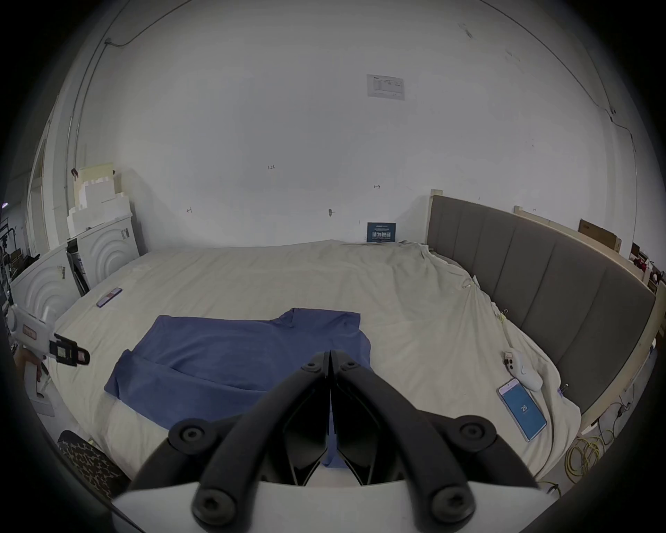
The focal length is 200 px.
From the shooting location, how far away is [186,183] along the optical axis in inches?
40.09

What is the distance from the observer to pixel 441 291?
593 millimetres

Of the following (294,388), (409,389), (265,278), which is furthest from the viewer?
(265,278)

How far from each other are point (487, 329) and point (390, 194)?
906 mm

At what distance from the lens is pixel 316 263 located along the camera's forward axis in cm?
84.0

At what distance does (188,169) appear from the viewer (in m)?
0.98

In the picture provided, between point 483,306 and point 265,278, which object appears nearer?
point 483,306

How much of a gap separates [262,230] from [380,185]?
0.77 metres

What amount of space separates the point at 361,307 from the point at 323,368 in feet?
1.58

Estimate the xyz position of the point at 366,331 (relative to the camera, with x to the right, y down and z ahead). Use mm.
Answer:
(81, 160, 468)

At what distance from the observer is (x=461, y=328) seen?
432 mm

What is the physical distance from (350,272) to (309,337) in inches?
14.55

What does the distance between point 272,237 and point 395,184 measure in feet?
2.68

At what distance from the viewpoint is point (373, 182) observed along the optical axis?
3.476 feet

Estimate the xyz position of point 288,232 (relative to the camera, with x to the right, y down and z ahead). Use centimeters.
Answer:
(-28.0, -21.3, 117.8)

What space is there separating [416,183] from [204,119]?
4.638 feet

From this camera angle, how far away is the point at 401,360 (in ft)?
1.25

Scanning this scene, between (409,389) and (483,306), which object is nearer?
(409,389)

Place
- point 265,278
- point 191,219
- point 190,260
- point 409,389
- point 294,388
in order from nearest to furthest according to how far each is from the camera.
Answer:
point 294,388
point 409,389
point 265,278
point 190,260
point 191,219

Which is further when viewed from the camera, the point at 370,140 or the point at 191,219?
the point at 191,219

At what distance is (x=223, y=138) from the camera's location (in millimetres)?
920

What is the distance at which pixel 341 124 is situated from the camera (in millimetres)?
919

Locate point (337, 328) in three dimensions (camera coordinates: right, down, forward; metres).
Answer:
(0.009, 0.148, 0.464)
